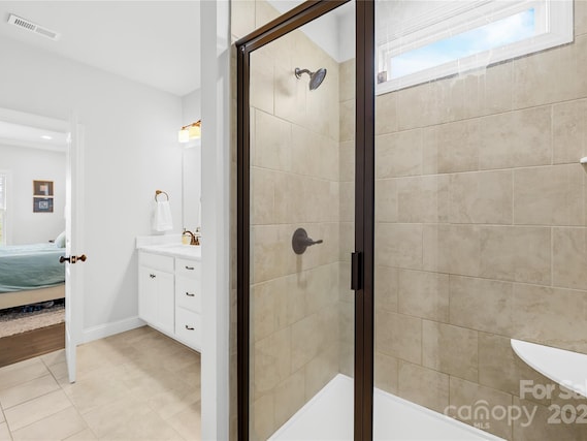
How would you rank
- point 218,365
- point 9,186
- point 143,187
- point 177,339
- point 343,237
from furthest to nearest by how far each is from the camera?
point 9,186
point 143,187
point 177,339
point 218,365
point 343,237

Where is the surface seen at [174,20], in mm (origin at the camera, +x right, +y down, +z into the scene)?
(-883, -1493, 2297)

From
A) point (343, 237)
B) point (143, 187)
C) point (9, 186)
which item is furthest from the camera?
point (9, 186)

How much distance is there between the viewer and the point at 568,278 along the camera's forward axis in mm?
1238

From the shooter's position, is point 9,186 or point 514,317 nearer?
point 514,317

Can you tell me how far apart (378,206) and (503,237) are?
69 cm

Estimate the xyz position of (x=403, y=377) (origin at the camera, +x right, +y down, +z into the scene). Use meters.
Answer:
(0.58, 0.82, 1.60)

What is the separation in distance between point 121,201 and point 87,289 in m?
0.89

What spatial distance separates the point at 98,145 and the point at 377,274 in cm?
296

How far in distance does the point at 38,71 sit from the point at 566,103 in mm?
3630

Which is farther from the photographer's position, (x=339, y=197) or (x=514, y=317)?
(x=514, y=317)

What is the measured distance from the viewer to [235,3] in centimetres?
134

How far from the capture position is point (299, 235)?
130 centimetres

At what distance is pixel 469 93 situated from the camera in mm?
1456

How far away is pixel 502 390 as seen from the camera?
4.60 ft

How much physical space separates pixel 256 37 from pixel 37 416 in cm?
242

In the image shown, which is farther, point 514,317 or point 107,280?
point 107,280

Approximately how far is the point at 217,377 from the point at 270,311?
14.8 inches

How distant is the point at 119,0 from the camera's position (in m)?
2.05

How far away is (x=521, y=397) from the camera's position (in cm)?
136

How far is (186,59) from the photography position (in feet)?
9.29

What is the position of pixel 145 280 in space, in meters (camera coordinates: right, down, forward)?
(-1.49, 0.60, 3.11)

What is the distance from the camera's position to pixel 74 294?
7.39 ft
